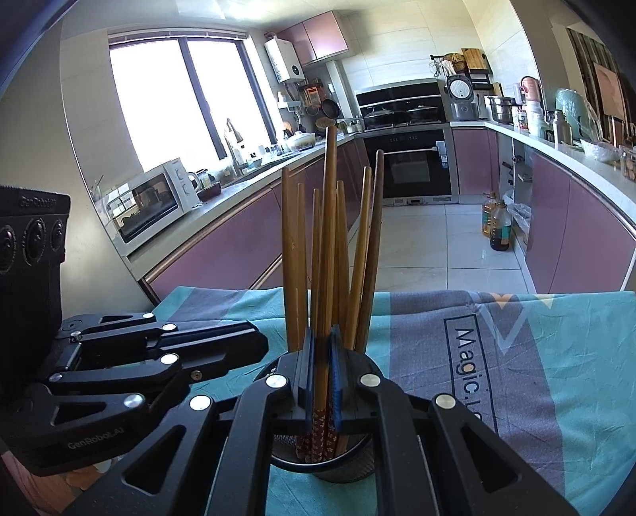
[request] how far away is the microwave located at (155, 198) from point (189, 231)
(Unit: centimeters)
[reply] ~24.7 cm.
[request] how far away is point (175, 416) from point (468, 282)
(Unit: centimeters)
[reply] ~142.2 cm.
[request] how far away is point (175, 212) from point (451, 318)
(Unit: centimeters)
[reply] ~95.4 cm.
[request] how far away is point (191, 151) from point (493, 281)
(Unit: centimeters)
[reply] ~203.0 cm.
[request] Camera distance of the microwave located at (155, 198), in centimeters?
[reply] ~73.4 cm.
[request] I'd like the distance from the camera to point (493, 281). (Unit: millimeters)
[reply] ~1117 mm.
